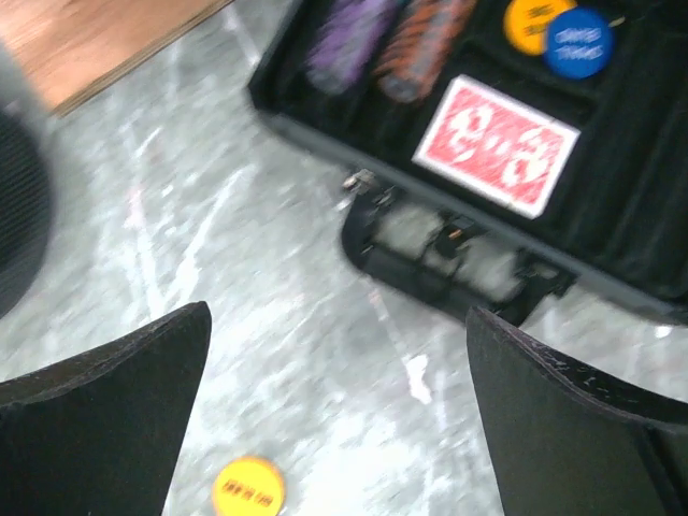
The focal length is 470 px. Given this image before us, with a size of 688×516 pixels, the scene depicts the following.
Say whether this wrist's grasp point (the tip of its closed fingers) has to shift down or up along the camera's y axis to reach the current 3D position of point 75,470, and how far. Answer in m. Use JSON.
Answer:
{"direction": "down", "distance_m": 0.018}

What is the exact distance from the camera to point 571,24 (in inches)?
12.79

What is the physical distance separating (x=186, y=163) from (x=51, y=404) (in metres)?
0.293

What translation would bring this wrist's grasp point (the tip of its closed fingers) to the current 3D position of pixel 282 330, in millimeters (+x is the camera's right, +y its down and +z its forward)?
(-41, 33, 181)

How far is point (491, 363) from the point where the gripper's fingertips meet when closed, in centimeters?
5.1

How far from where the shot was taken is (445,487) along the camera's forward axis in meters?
0.318

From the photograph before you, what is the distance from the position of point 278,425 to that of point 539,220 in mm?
226

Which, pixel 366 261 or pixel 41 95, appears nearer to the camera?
pixel 366 261

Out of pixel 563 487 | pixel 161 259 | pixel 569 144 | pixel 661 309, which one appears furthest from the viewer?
pixel 161 259

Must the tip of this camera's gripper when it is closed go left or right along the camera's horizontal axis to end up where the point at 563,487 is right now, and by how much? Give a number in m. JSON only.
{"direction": "right", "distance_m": 0.041}

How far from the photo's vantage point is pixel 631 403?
0.237ft

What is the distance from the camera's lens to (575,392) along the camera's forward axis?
79 millimetres

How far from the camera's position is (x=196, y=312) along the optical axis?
0.139m

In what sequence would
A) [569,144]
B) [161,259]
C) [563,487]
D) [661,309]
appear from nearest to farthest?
1. [563,487]
2. [661,309]
3. [569,144]
4. [161,259]

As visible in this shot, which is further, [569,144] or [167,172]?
[167,172]

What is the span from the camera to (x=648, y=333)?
320mm

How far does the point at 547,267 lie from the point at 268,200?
195mm

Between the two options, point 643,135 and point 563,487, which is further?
point 643,135

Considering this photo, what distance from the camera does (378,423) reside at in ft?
1.061

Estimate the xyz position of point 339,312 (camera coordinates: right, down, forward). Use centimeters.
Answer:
(-0.3, 3.9, 33.0)

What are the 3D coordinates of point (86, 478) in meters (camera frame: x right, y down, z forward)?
(-0.046, 0.039, 0.083)

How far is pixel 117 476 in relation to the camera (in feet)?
0.308

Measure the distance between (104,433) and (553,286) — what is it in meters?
0.265

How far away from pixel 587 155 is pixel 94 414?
33.1 centimetres

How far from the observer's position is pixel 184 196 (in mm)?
341

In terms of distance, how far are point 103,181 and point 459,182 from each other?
256 millimetres

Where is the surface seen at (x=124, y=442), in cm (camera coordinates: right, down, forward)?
(-4.5, 3.8, 9.6)
